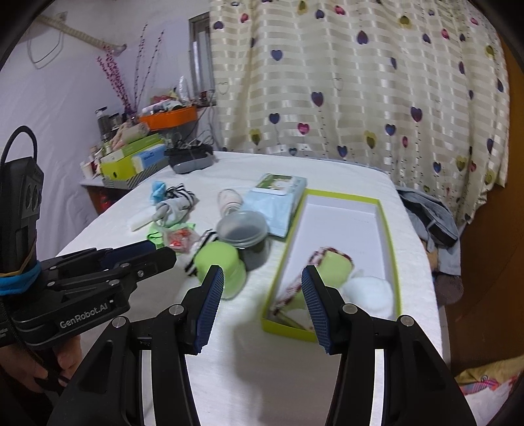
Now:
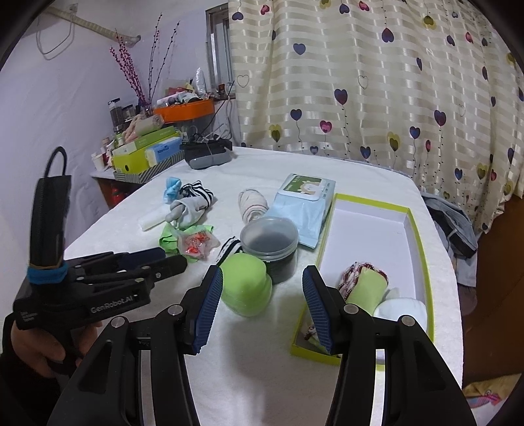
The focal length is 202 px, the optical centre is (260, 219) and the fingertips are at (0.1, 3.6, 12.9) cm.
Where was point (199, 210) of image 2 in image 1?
[182, 209]
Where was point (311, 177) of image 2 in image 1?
[282, 175]
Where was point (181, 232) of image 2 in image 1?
[166, 229]
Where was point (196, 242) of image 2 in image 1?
[179, 236]
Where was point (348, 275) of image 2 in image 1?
[313, 258]
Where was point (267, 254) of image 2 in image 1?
[239, 241]
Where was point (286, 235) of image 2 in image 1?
[255, 225]
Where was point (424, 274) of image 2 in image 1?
[391, 257]
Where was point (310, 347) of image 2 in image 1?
[279, 322]
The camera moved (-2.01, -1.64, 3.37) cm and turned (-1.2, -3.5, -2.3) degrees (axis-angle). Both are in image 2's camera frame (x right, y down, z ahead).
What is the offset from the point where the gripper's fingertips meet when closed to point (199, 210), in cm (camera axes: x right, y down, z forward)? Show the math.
Match in image 1: (182, 209)
Lens distortion: small
Without the rotation = (182, 209) rotated by (1.2, 3.5, 2.3) degrees = (196, 202)
Parallax in y = 202 − 210 = -8 px, too small to triangulate
Depth by eye ≈ 35.7 cm
Right of the camera ≈ -11.1 cm
Down from the camera ≈ -1.7 cm
Offset = (right, down, depth) − fingertips = (-11.1, -1.7, 35.7) − (0.1, 3.6, 12.9) = (-11.2, -5.3, 22.8) cm
Between the fingers? no
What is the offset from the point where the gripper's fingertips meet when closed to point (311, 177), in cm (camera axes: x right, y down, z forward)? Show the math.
Match in image 1: (282, 175)
Lens distortion: too large to triangulate
Depth by eye ≈ 34.5 cm
Right of the camera ≈ 8.9 cm
Down from the camera ≈ -7.4 cm
Offset = (right, down, depth) − fingertips = (8.9, -7.4, 34.5) − (0.1, 3.6, 12.9) = (8.8, -11.0, 21.6) cm
Between the fingers? no
